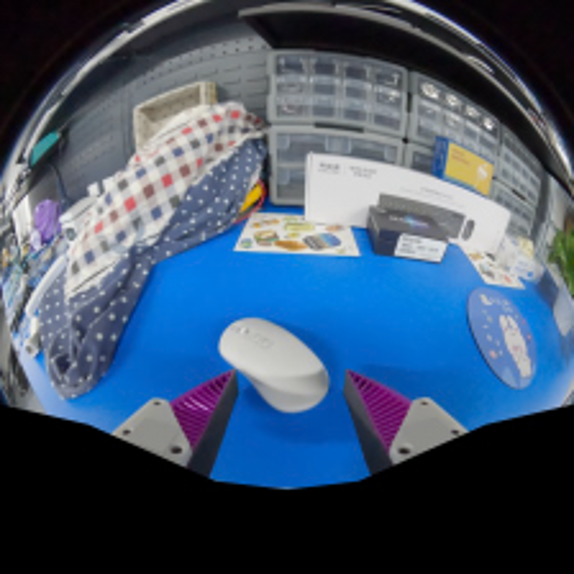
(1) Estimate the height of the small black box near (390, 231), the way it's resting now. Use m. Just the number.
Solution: 0.054
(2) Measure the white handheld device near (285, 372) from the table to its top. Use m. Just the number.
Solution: 0.030
